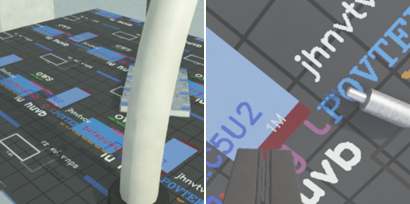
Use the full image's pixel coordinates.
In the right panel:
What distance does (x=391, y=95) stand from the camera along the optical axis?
166mm

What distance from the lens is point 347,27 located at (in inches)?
6.07

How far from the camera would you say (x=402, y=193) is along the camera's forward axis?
0.606ft

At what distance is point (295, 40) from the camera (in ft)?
0.505

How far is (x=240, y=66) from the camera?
15.6 cm

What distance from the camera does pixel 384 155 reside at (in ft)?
0.579

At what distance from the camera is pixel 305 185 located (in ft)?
0.588

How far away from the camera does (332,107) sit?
0.545 ft
